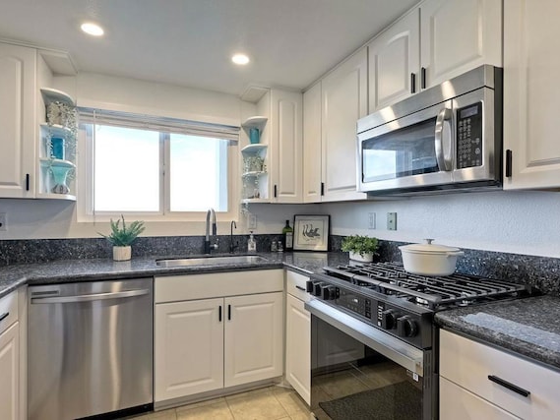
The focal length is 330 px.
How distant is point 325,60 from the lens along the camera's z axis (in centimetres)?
224

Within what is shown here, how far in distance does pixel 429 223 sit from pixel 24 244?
2650 mm

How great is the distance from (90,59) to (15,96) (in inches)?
20.4

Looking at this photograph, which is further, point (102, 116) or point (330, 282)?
point (102, 116)

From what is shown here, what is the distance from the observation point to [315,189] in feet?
8.39

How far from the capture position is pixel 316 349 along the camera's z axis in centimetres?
182

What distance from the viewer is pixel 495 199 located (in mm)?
1602

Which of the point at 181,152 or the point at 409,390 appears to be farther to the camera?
the point at 181,152

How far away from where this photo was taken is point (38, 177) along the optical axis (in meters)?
2.07

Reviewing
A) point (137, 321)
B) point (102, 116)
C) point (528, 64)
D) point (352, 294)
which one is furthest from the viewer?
point (102, 116)

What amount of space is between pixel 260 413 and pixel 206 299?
75cm

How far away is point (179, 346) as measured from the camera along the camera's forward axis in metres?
2.02

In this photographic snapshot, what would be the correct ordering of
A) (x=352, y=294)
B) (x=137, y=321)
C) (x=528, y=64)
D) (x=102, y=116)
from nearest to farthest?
1. (x=528, y=64)
2. (x=352, y=294)
3. (x=137, y=321)
4. (x=102, y=116)

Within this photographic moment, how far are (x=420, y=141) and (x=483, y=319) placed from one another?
2.74 ft

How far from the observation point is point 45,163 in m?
2.14

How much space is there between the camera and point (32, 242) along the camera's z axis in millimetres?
2269

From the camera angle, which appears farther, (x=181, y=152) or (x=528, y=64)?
(x=181, y=152)

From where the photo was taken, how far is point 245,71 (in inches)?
94.3

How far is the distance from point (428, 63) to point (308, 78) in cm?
111

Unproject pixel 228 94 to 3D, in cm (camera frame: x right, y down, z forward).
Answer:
(-44, -99, 285)

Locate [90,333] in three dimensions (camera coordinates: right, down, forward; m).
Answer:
(-1.06, 0.69, 1.84)

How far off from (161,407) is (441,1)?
267 centimetres

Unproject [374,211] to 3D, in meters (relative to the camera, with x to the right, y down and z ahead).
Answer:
(0.69, 0.01, 2.41)
